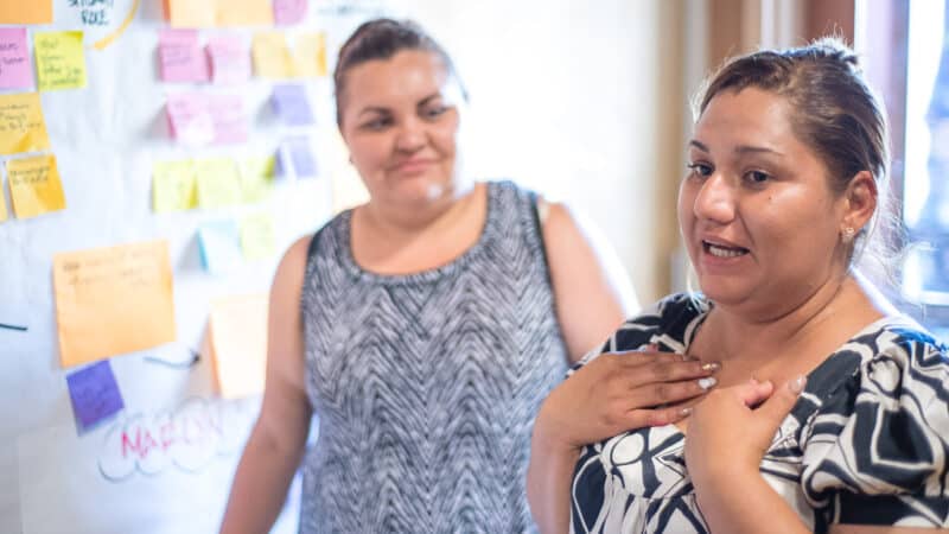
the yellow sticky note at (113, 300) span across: 0.2 m
